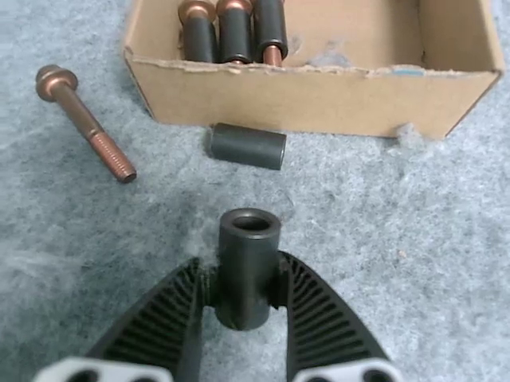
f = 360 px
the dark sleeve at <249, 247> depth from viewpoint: 10.2 cm
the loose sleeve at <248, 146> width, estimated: 1.7 cm
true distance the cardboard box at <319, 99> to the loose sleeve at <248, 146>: 3.8 cm
